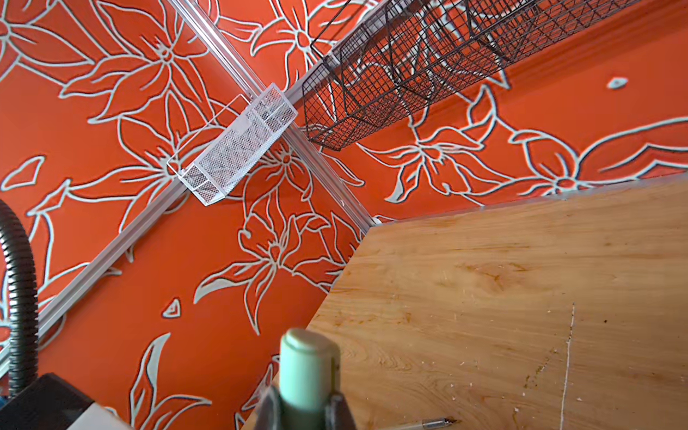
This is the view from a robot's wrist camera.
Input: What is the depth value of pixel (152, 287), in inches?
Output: The camera is 28.0 in from pixel (152, 287).
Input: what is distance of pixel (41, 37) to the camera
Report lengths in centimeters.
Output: I'd say 64.2 cm.
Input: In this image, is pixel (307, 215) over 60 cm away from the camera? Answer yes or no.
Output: Yes
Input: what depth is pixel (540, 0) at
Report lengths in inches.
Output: Roughly 18.2 in.
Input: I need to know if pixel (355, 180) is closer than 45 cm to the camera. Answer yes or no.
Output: No
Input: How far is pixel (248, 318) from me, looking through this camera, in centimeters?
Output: Maybe 82.9 cm.
